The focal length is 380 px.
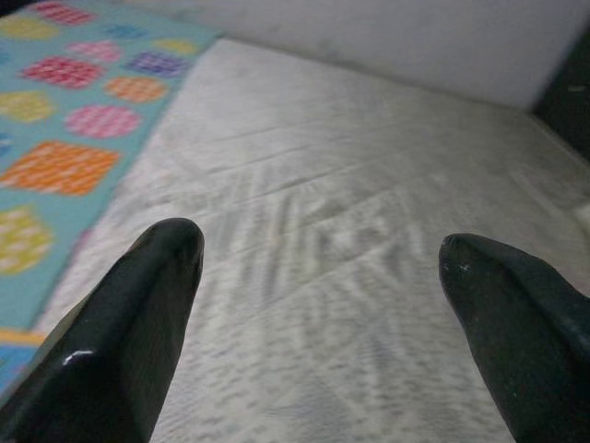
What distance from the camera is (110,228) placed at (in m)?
0.525

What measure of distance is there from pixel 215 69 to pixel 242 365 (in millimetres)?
871

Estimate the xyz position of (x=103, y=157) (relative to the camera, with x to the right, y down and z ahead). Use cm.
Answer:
(-33.7, -11.4, 64.1)

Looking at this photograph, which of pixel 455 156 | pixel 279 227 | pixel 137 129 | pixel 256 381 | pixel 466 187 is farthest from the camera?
pixel 455 156

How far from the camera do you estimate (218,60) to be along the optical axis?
3.595 feet

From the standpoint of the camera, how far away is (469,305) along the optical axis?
87 mm

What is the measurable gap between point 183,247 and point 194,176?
0.598 meters

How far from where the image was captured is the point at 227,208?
0.613 metres

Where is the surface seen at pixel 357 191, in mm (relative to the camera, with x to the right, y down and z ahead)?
(116, -63, 742)

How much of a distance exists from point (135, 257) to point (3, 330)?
41.3cm

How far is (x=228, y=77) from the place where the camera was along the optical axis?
102.1 centimetres

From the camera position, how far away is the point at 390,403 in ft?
1.386

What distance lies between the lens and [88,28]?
1.016 m

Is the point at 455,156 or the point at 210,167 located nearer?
the point at 210,167

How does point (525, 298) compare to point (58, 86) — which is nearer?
point (525, 298)

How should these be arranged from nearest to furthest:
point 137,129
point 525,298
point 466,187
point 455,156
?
point 525,298
point 137,129
point 466,187
point 455,156

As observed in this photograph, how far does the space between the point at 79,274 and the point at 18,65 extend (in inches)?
24.56

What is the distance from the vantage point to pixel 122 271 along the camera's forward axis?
72mm

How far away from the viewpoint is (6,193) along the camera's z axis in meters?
0.529

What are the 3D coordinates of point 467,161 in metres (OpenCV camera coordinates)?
(0.449, -0.166, 0.990)

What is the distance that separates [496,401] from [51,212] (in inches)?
23.30

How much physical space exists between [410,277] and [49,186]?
1.872 feet
